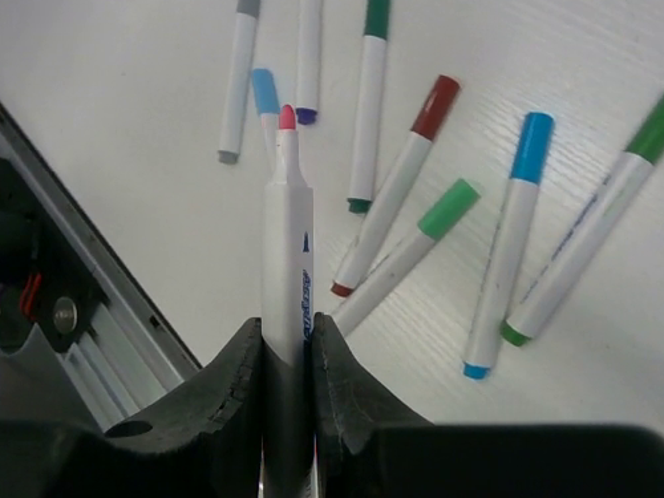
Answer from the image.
the white pen barrel near (600, 215) len (inches): 3.4
the white pen barrel near (600, 215) physical width (inches): 0.5
true distance the red cap near (437, 104) to the white pen barrel near (600, 215) (inches): 3.5
closer: the white pen barrel near (600, 215) or the red cap near (437, 104): white pen barrel
